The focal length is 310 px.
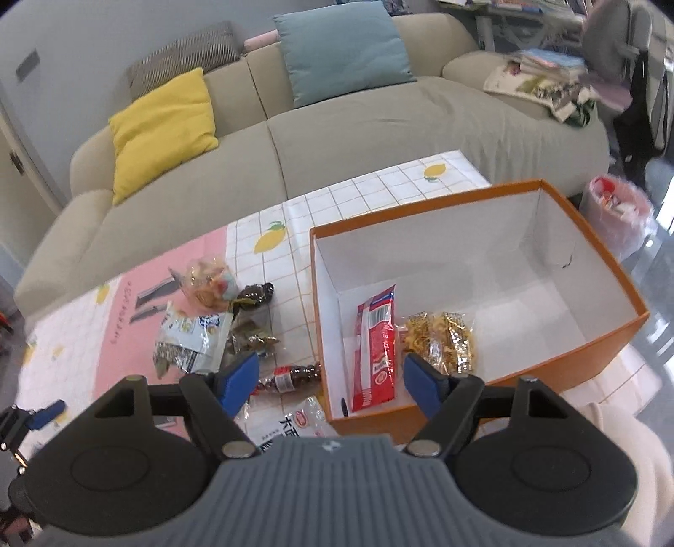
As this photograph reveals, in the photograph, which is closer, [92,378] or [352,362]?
[352,362]

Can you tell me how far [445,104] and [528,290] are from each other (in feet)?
2.027

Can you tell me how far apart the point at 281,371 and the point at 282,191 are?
44.1cm

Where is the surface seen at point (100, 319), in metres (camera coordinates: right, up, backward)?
(-0.486, -0.072, -0.525)

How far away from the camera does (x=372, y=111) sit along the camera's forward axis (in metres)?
0.778

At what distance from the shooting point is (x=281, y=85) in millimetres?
1003

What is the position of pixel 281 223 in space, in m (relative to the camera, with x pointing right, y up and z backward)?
(-0.094, 0.110, -0.556)

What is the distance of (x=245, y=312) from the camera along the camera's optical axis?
15.73 inches

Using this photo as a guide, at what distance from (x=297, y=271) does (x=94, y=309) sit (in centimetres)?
49.1

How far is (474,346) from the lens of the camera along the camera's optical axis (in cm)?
29.5

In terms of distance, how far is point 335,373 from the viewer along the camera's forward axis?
26.1cm

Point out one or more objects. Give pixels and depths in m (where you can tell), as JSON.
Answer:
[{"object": "small dark bottle", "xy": [291, 376], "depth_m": 0.323}, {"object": "gold packet", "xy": [440, 341], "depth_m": 0.297}, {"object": "red packet", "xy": [376, 349], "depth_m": 0.317}, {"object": "clear bag", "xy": [210, 280]}, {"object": "orange box", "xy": [421, 206], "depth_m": 0.327}, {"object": "yellow cushion", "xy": [161, 126], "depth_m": 0.869}]

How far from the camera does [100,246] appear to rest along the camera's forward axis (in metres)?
0.743

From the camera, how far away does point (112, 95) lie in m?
0.972

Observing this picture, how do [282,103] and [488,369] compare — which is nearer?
[488,369]

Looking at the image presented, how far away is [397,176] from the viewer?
0.569 meters

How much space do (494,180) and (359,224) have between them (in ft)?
1.744

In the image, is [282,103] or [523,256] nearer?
[523,256]
